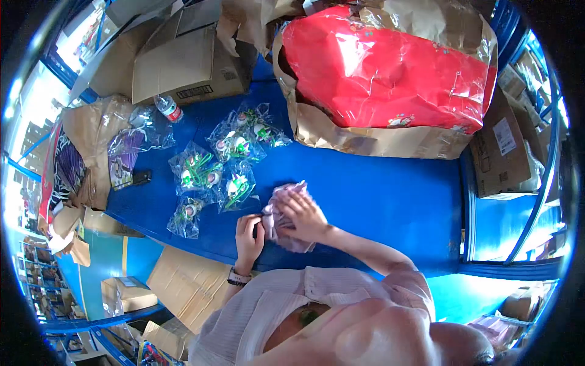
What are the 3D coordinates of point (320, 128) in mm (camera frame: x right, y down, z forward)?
(76, -125, 427)

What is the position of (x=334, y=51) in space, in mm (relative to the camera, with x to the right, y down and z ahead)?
(65, -184, 213)

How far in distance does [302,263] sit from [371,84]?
40.3 cm

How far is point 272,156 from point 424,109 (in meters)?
0.393

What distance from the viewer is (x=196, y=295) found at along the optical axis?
679 millimetres

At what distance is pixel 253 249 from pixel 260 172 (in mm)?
203

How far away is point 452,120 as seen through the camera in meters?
0.277

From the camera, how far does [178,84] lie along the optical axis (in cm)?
37.4

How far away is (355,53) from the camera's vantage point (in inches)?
8.60

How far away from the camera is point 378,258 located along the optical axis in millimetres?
363

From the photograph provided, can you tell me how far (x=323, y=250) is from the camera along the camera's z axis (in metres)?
0.432

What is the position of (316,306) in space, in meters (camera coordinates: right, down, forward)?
(0.038, 0.170, 0.214)

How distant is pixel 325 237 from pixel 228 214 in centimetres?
26.2

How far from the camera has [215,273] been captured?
2.482ft

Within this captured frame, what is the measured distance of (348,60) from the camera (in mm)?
225

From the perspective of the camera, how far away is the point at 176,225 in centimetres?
46.6
